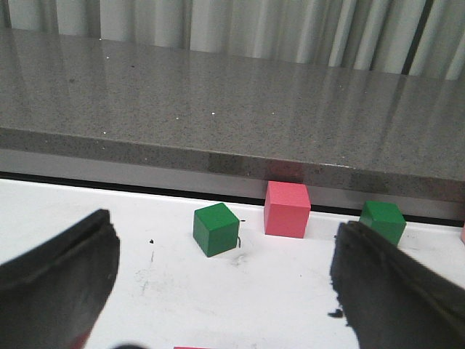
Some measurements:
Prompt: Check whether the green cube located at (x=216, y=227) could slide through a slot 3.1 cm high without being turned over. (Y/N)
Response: N

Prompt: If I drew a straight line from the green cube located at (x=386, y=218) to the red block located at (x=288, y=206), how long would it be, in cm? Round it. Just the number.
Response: 15

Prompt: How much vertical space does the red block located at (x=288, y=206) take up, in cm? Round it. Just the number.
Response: 6

